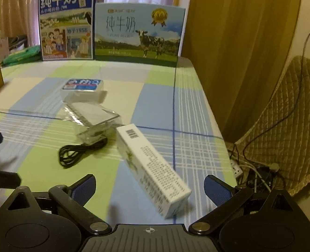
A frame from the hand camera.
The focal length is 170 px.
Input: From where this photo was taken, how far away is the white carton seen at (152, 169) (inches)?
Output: 7.1 inches
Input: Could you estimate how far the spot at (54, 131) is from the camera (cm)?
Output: 26.3 centimeters
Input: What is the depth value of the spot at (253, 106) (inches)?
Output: 30.6 inches
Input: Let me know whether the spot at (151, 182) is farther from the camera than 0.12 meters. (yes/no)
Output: yes
